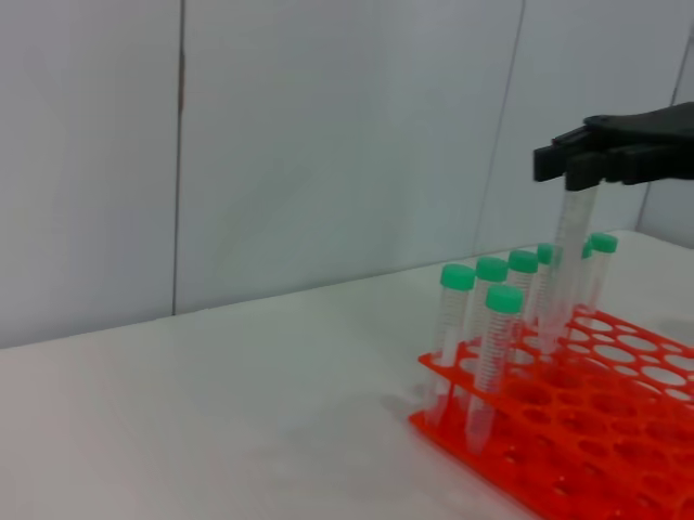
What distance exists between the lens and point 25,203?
488 mm

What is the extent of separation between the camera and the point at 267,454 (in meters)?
0.411

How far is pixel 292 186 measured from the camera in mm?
620

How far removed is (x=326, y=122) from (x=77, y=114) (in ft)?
0.731

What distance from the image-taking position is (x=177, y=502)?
14.33 inches

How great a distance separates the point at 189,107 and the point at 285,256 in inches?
6.87

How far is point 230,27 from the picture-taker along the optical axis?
0.532 metres

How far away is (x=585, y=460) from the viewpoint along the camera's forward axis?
35.4 centimetres

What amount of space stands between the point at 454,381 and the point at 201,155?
286 mm

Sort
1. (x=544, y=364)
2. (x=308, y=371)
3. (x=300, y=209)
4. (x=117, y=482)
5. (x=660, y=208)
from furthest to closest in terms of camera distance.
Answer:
(x=660, y=208) > (x=300, y=209) > (x=308, y=371) > (x=544, y=364) > (x=117, y=482)

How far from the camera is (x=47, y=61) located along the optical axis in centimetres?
46.4

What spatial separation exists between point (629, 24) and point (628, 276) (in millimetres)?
321

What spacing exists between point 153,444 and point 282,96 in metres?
0.317

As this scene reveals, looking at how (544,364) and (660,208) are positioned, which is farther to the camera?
(660,208)

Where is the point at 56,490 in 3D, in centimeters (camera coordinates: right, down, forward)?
(-15.3, 12.4, 36.2)

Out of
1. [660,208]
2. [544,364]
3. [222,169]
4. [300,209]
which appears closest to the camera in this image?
[544,364]

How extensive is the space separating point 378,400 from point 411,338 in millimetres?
114

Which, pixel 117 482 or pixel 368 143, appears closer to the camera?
pixel 117 482

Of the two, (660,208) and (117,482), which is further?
(660,208)

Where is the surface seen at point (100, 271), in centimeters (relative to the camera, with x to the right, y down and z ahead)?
(-19.4, 0.7, 53.8)

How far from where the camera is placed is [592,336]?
50.5 cm

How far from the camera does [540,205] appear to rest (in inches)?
34.09

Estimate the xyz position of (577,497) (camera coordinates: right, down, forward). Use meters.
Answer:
(0.141, 0.140, 0.395)
